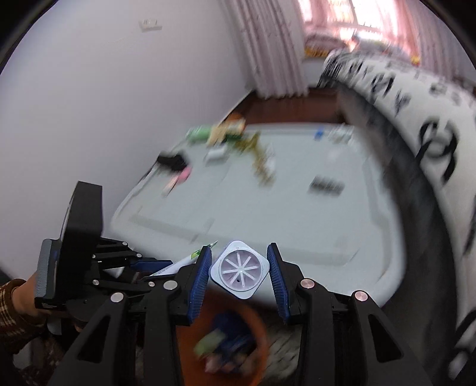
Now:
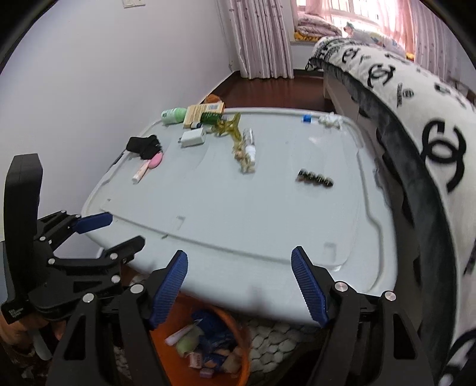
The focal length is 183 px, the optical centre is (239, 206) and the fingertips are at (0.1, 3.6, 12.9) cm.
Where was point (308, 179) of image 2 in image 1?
[319, 189]
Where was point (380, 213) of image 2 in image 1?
[384, 215]
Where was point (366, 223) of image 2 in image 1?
[371, 225]
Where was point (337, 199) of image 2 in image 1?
[345, 206]
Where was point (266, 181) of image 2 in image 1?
[283, 192]
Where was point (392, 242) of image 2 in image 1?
[397, 241]
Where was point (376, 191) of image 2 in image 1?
[380, 196]
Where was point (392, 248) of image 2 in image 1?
[397, 246]
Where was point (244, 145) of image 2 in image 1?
[264, 159]
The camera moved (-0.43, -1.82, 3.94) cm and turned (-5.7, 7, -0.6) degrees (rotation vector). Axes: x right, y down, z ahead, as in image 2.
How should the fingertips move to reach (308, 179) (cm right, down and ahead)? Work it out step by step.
Same point in image 1: (319, 189)
Lens distortion: too large to triangulate
Depth by eye ≈ 28.1 cm
Right of the camera ≈ 11.1 cm
Down from the camera ≈ -4.3 cm
From the fingertips = (right, down, depth) − fingertips = (11.1, -4.3, 28.1) − (0.1, 3.6, 12.9) = (11.0, -7.9, 15.2) cm
Between the fingers? no
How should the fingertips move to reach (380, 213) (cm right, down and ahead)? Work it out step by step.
Same point in image 1: (384, 215)
Lens distortion: too large to triangulate
Depth by eye ≈ 21.4 cm
Right of the camera ≈ 21.0 cm
Down from the camera ≈ 1.0 cm
From the fingertips = (right, down, depth) − fingertips = (21.0, 1.0, 21.4) − (0.1, 3.6, 12.9) = (20.9, -2.6, 8.5) cm
Between the fingers? no
